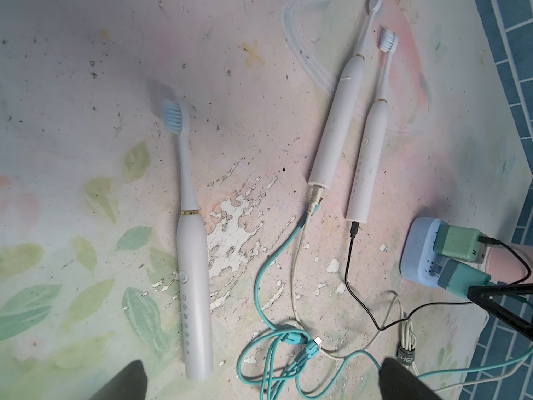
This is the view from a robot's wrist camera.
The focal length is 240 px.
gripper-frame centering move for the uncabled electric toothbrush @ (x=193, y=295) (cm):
6 to the left / 4 down
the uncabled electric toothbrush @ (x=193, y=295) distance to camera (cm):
19
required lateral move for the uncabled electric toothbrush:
left
